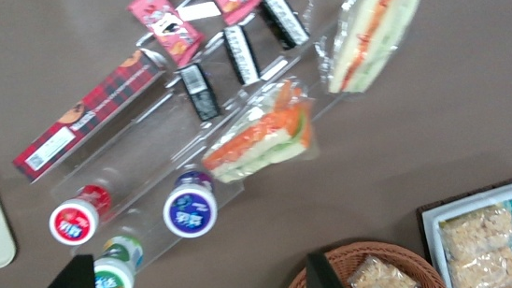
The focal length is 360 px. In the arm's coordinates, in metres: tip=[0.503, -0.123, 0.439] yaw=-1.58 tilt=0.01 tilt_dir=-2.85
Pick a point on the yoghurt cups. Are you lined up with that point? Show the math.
Yoghurt cups: at (191, 205)
Where the gripper would land: (218, 146)
Offset right in the image ≈ -0.029 m
Offset up in the image ≈ -0.052 m
Image right, in the arm's axes = (cos(yaw), sin(yaw)) = (cos(-1.58), sin(-1.58)) = (-0.009, -1.000)
Image up, in the arm's axes = (-sin(yaw), cos(yaw)) = (1.000, -0.009)
Move = offset right · image right + offset up · image up = -0.029 · (-0.009, -1.000) + (-0.052) · (1.000, -0.009) = (-0.052, 0.029) m
Target = tip + move = (0.503, -0.123) + (-0.052, 0.029) = (0.451, -0.094) m
Length of the move = √((-0.052)² + 0.029²) = 0.060 m
Lined up (within 0.02 m)? 0.060 ≥ 0.02, so no
